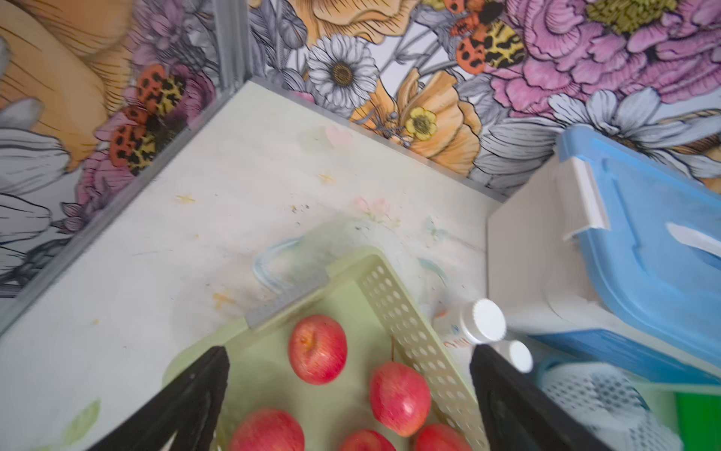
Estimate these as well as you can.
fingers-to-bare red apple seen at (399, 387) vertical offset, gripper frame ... down: 15.7 centimeters
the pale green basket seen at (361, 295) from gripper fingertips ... 23.7 centimeters
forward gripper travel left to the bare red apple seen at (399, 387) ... 8.6 centimeters
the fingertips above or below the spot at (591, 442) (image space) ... above
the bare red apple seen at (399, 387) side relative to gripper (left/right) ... right
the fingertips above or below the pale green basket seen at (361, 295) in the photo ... below
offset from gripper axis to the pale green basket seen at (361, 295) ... right: 1.1 centimeters; down: 14.3 centimeters
